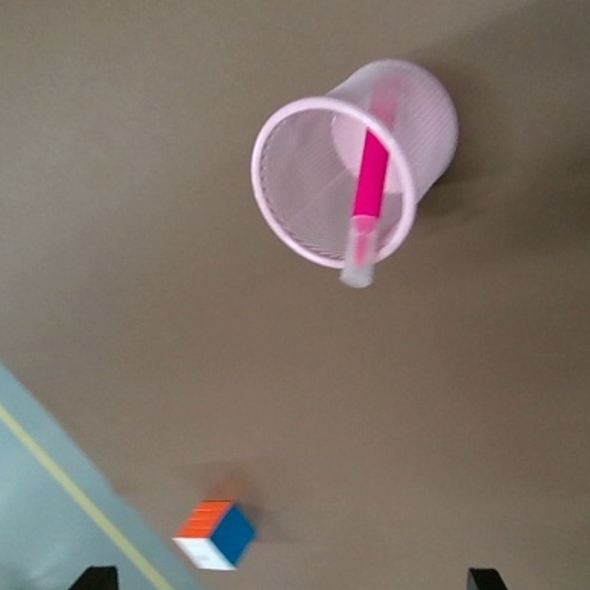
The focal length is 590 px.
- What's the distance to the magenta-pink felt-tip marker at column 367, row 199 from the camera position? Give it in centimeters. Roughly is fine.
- 28 centimeters
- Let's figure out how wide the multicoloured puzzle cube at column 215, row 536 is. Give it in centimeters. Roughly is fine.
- 9 centimeters
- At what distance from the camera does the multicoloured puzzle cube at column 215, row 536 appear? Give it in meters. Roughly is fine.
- 0.71 meters
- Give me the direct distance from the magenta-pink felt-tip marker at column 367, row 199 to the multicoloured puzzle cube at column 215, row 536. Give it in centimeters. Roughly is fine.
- 54 centimeters
